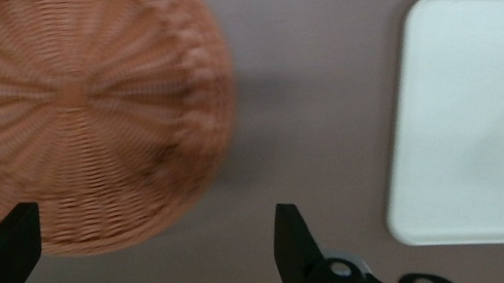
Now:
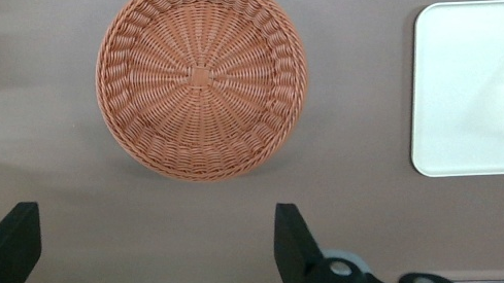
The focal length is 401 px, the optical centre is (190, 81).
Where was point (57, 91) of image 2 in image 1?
out of view
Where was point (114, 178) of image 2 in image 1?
out of view
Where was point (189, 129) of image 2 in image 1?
[58, 169]
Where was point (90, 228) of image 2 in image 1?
out of view
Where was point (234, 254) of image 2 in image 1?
out of view
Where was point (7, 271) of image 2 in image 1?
on the gripper
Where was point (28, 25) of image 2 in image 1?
out of view
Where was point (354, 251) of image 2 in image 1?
out of view
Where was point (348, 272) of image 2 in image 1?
on the gripper
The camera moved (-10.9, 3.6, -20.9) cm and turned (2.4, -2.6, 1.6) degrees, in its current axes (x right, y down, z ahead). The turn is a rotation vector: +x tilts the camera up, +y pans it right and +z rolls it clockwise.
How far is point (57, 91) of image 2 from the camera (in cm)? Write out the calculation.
Match in image 1: out of view, so can't triangulate
Depth by eye ~ 61.8 cm
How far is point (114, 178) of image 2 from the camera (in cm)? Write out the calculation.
Match in image 1: out of view, so can't triangulate
Depth by eye ~ 63.4 cm
